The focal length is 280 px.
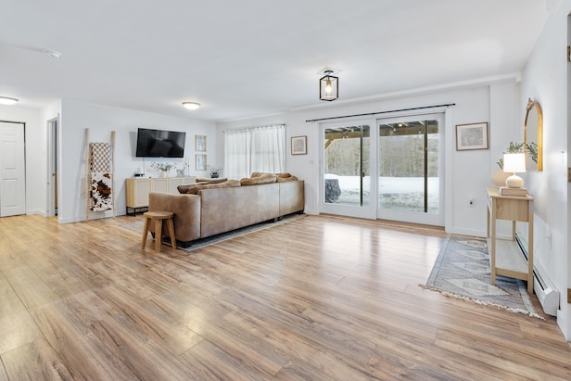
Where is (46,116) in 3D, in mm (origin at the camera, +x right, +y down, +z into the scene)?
(-5038, -1568, 5908)

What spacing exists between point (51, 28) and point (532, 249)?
462 cm

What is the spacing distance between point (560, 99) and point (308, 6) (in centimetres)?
201

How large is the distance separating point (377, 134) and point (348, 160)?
771 mm

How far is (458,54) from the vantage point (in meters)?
3.16

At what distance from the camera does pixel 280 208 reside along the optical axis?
5.44 m

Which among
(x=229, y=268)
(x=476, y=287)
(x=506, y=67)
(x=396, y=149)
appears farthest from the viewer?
(x=396, y=149)

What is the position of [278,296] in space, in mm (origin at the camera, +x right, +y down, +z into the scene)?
(-57, 874, 2311)

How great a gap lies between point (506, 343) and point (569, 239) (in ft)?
2.49

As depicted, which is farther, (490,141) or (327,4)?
(490,141)

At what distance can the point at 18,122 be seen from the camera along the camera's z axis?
5980 mm

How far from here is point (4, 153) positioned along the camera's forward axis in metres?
5.83

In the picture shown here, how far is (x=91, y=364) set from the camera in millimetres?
1508

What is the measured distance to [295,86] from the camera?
4448 mm

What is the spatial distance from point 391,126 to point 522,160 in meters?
2.78

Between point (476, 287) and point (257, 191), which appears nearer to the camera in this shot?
point (476, 287)

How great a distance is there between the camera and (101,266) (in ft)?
9.82

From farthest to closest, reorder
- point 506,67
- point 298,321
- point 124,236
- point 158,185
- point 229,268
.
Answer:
point 158,185 → point 124,236 → point 506,67 → point 229,268 → point 298,321

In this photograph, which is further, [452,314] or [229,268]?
[229,268]

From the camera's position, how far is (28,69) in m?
3.68

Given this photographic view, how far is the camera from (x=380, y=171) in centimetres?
536

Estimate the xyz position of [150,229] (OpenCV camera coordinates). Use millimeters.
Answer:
(-1939, 559, 4026)

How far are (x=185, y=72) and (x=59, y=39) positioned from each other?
137cm
